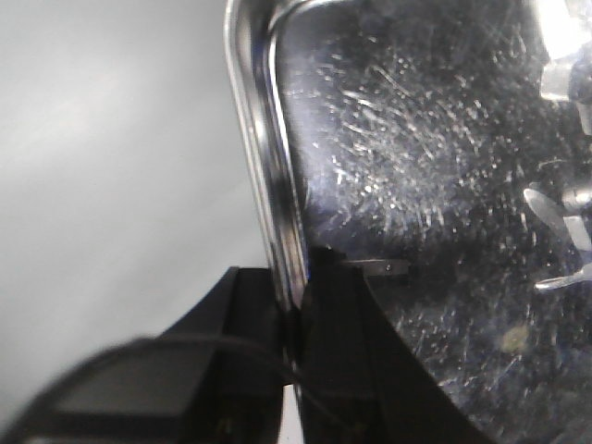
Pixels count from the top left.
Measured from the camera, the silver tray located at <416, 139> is 13.8 cm away.
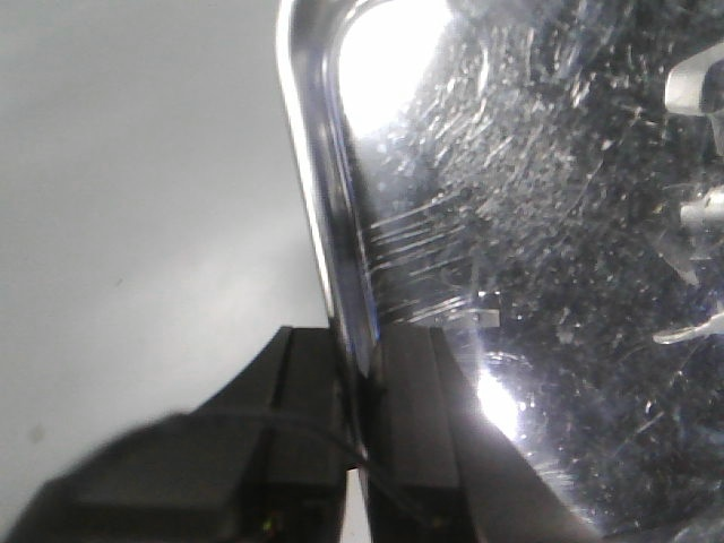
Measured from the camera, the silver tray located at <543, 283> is 14.2 cm away.
